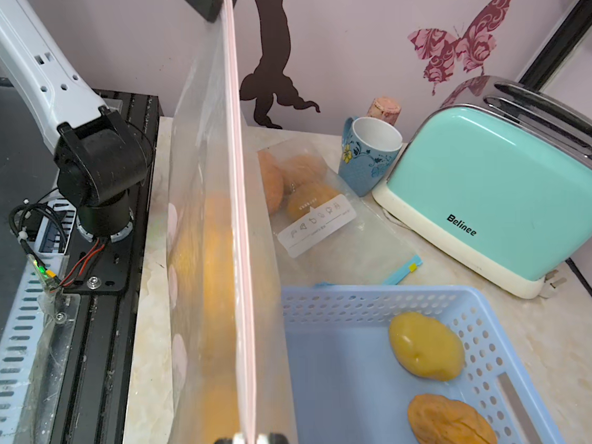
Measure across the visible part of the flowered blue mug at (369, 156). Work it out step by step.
Real size ~ 8.2 cm
Endpoints: (343, 136), (387, 169)
Size in the image = sqrt((387 - 343)**2 + (169 - 136)**2) = 55 px
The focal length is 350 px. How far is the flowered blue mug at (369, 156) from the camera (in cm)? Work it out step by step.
Depth = focal length * real size / size in the image = 350 * 8.2 / 55 = 52.2 cm
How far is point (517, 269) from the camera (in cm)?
50.2
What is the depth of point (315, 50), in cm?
63.9
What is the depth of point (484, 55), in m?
0.661
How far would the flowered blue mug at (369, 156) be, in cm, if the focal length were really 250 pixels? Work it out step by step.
Depth = focal length * real size / size in the image = 250 * 8.2 / 55 = 37.3 cm
